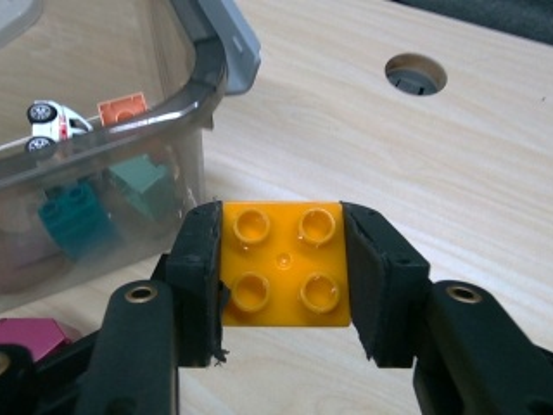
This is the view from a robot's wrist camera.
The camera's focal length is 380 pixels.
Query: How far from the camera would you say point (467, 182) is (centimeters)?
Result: Approximately 26.7 cm.
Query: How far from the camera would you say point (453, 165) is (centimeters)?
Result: Approximately 27.4 cm.
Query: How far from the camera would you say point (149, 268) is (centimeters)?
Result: Approximately 22.7 cm.
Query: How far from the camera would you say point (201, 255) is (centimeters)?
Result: Approximately 7.4 cm.
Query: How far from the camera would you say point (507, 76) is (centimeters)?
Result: Approximately 31.9 cm.
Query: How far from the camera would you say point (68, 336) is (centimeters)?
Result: Approximately 18.3 cm.
